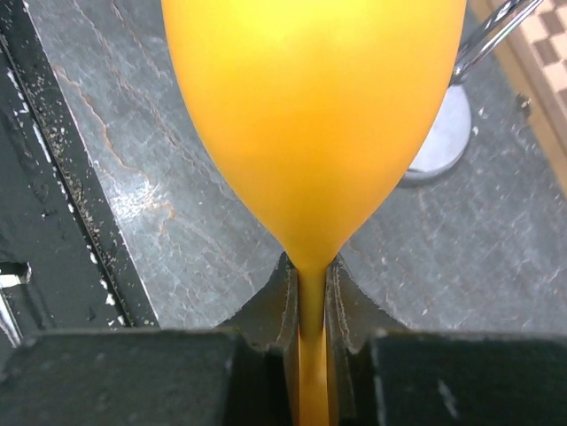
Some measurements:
How far is pixel 308,209 located from pixel 409,178, in inches? Just the number. Answer: 10.6
How far is pixel 78,106 located from pixel 312,40, in inches? Just the number. Answer: 11.7
How far is pixel 387,151 located from pixel 267,123, in inches? Just the number. Answer: 1.1
quick q: pixel 409,178 farther from cam than pixel 312,40? Reply YES or NO. Answer: YES.
Would you say pixel 387,151 is behind pixel 78,106, depth-wise, from the camera's view? Reply YES or NO. Answer: NO.
camera to pixel 267,123 distance pls
Measure in inches. Just the number. Answer: 3.4
